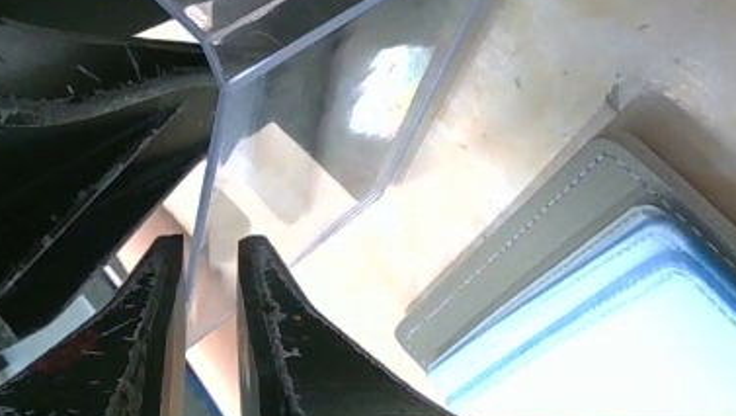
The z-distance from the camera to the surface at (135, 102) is 5.4 in.
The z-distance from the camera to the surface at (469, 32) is 6.1 in.
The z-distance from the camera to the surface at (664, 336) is 5.8 in.
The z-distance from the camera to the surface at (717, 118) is 5.2 in.
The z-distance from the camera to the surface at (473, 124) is 6.6 in.
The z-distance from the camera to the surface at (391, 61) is 6.7 in.
